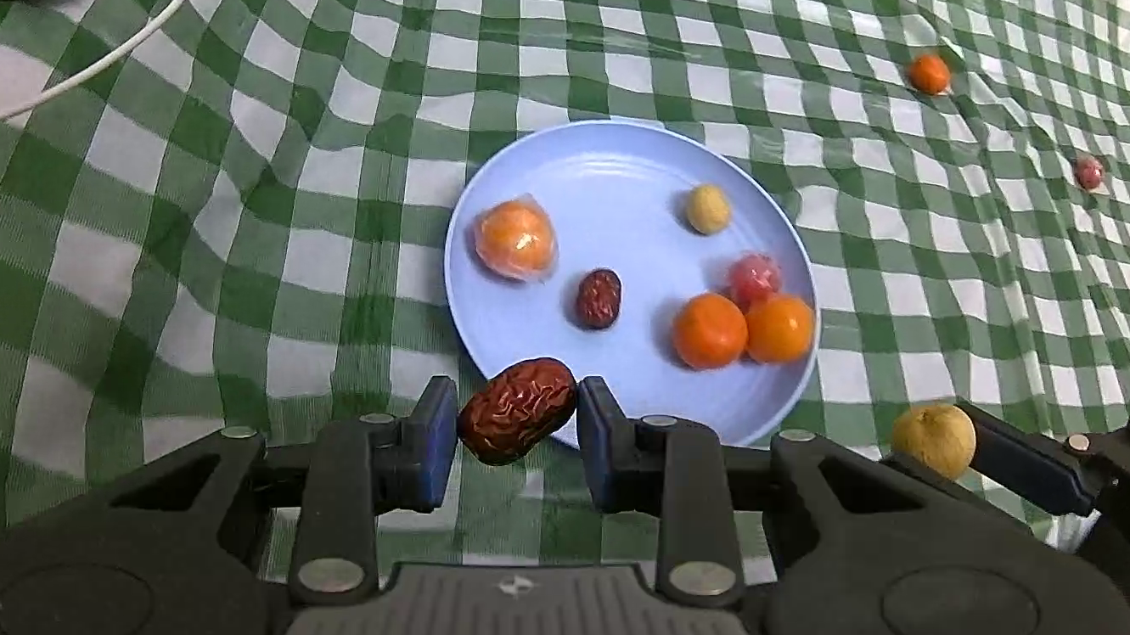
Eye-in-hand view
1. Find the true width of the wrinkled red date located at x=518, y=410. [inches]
Just about 0.7 in.
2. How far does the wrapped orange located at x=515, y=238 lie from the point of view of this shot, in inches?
Maybe 11.6 in.
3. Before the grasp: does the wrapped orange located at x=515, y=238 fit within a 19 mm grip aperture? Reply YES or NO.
NO.
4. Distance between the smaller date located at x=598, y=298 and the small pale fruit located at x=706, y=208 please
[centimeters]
About 8.9 cm, straight-line.
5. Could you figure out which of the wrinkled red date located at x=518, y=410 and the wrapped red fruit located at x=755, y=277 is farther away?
It's the wrapped red fruit.
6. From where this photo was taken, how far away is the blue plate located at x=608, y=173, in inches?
It's 14.0 in away.
